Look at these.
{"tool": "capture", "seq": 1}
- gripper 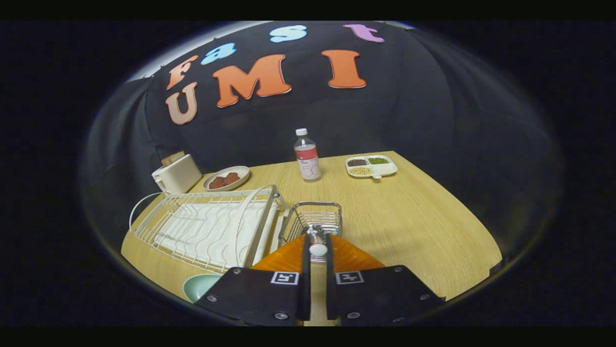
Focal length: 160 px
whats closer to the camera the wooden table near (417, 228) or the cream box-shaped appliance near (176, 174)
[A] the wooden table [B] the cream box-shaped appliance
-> [A]
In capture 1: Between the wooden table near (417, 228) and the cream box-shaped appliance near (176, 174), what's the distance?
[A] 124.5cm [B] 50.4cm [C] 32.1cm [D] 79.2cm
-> [D]
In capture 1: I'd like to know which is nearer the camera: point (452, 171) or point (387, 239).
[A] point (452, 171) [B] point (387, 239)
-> [B]
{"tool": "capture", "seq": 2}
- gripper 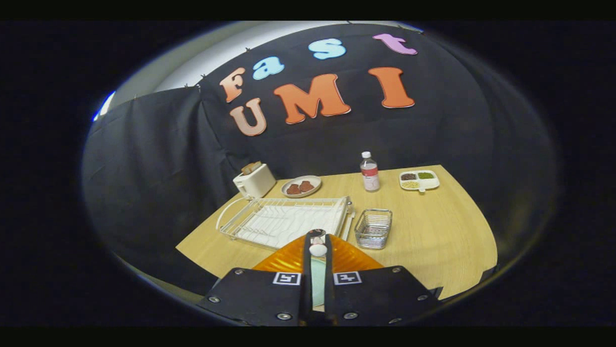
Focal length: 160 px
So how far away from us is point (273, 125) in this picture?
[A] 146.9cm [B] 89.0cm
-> [B]
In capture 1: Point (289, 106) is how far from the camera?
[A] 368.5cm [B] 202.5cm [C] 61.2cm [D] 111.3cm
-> [C]
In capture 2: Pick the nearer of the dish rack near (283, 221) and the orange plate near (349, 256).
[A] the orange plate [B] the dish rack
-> [A]
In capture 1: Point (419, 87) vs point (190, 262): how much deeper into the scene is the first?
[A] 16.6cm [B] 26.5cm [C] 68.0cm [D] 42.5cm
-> [B]
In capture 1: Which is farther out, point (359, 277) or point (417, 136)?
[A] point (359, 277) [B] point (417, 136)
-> [B]
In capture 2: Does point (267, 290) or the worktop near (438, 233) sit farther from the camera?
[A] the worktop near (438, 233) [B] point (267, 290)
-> [A]
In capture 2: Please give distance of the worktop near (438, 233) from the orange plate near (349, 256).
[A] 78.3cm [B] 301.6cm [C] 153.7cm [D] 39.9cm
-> [D]
